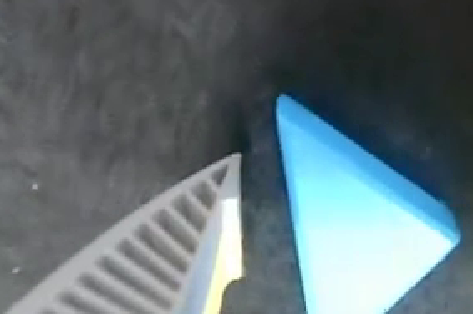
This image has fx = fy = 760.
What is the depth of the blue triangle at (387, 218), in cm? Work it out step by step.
Actual size ≈ 2.2 cm
Edge pixels: (295, 233), (447, 210)
Size in the image = √((447 - 295)² + (233 - 210)²) = 154 px
Distance = focal length · actual size / size in the image = 760 · 2.2 / 154 = 10.9 cm
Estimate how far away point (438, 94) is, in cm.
10.4
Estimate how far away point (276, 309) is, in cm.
12.1
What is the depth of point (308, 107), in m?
0.105
